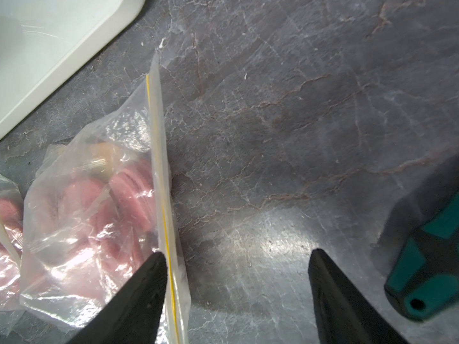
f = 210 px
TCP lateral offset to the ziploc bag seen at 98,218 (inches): left 4
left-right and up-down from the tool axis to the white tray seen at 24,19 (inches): left 9, up 4
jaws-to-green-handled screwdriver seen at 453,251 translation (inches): right 3, up 1, back 0
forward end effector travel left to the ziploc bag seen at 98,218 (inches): 2
